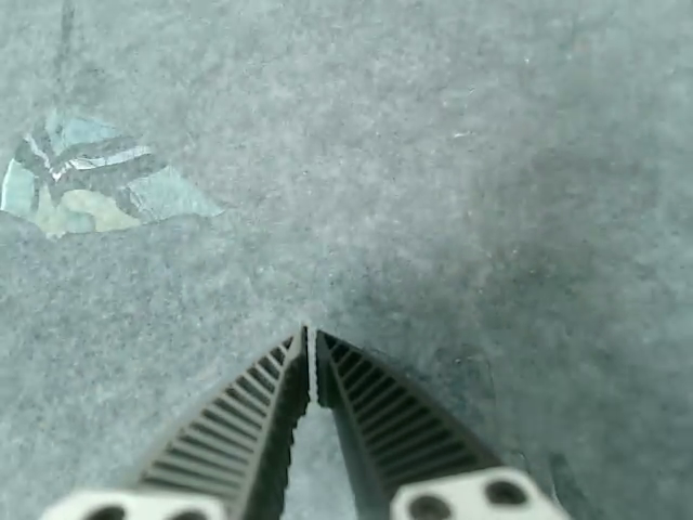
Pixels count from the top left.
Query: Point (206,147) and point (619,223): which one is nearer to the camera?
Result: I'd say point (619,223).
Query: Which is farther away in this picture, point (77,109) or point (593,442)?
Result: Point (77,109) sits farther back.
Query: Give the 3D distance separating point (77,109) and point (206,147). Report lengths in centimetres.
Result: Looks like 6.3 cm.
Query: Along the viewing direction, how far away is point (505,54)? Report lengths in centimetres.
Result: Roughly 16.6 cm from the viewpoint.
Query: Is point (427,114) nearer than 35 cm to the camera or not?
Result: yes
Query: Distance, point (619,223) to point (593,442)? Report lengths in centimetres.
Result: They're about 6.3 cm apart.
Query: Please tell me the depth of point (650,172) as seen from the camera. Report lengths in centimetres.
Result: 14.7 cm or so.
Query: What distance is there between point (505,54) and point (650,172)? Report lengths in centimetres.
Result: Around 6.0 cm, point to point.
